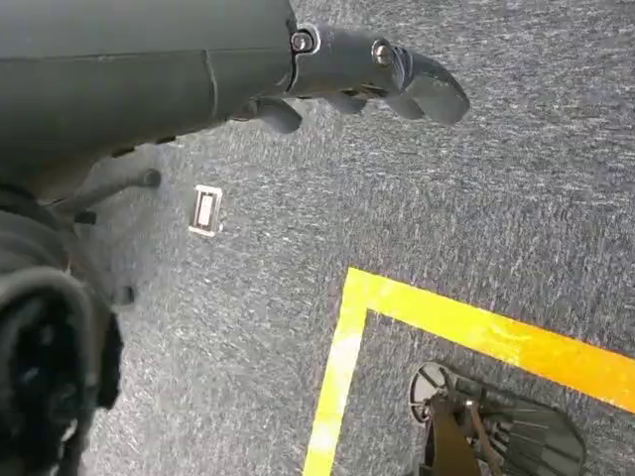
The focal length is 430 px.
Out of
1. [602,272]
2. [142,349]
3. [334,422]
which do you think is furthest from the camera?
[142,349]

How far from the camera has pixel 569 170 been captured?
0.362m

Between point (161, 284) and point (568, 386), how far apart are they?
0.551 meters

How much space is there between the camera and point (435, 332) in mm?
415

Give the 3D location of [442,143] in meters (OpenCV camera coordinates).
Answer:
(0.130, -0.099, 0.433)

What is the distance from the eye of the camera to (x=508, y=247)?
15.13 inches

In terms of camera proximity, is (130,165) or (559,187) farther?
(130,165)

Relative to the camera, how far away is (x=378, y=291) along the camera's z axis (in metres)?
0.455

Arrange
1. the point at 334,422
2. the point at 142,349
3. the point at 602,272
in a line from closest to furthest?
the point at 602,272, the point at 334,422, the point at 142,349

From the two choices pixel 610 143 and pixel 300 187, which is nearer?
pixel 610 143

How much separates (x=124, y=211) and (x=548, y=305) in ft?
2.133

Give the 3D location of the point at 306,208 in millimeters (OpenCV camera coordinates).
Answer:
(-13, -36, 523)

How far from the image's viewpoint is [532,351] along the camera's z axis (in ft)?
1.188

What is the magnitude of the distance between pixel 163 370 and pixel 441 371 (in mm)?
417

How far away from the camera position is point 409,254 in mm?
441

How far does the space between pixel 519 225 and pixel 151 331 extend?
21.20 inches

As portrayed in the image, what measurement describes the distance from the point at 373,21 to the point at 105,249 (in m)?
0.563

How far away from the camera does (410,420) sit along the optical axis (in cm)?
41.9

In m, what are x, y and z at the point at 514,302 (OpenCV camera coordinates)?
(0.182, 0.060, 0.376)

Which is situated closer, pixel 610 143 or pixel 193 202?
pixel 610 143

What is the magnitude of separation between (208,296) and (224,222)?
103 mm

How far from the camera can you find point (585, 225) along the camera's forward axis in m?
0.349

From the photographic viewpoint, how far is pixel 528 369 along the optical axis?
363 millimetres
